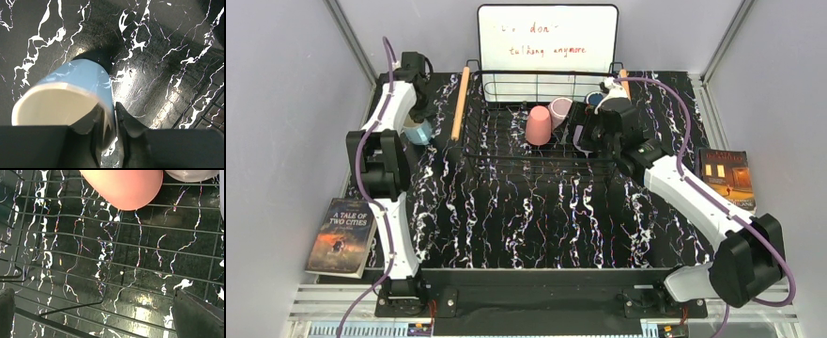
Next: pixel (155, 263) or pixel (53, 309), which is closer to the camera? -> Pixel (155, 263)
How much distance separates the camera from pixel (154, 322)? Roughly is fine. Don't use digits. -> Thirty-four centimetres
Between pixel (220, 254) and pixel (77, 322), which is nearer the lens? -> Pixel (220, 254)
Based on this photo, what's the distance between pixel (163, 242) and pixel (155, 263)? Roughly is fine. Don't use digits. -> Three centimetres
